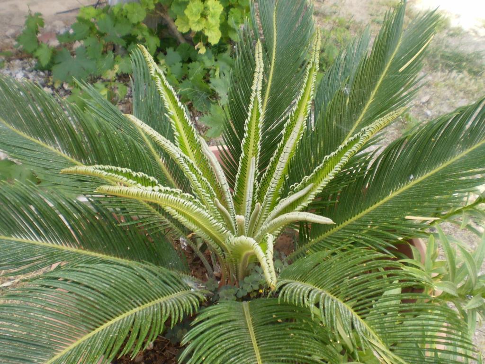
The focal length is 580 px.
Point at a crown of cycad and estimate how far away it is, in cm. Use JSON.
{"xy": [254, 182], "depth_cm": 98.1}
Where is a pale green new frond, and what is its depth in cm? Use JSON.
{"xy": [290, 136], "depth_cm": 90.5}
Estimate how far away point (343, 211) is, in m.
0.97
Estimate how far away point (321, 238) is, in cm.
96.9
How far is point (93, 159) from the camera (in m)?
0.92
